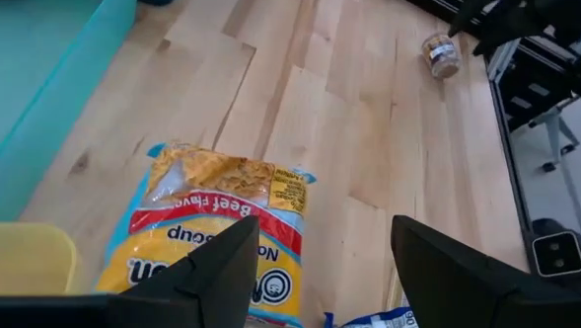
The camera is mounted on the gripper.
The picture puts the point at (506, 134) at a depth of 457mm.
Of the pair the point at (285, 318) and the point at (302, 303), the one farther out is the point at (302, 303).
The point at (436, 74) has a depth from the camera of 467mm.
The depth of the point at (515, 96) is 654mm.
